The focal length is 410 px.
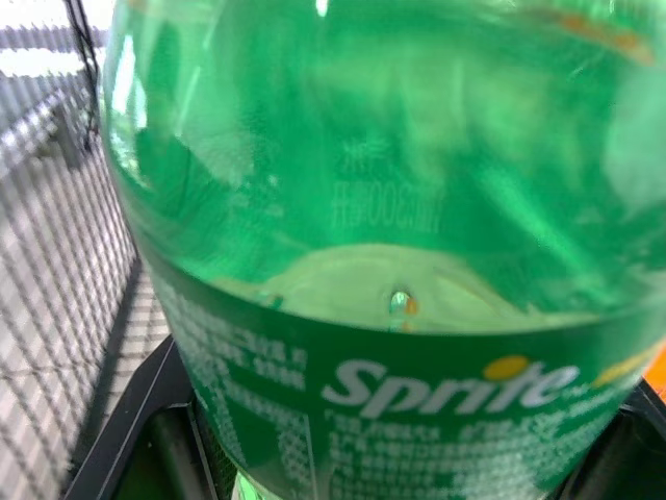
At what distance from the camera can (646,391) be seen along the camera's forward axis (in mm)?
62

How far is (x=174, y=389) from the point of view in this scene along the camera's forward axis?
64 millimetres

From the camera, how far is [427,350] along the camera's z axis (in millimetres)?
46

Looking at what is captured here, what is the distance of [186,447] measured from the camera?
0.208 ft

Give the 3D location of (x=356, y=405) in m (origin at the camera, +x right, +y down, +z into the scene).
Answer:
(0.003, 0.019, 0.050)

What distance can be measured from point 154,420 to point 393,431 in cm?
3.5

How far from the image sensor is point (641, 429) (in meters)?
0.060

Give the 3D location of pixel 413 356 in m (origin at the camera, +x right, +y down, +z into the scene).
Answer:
(0.009, 0.012, 0.046)

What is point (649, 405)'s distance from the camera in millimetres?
61

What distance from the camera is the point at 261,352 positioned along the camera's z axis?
0.166 ft

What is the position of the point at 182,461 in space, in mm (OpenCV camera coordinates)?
(-23, 33, 63)

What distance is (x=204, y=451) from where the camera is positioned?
65 mm

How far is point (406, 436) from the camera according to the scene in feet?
0.170
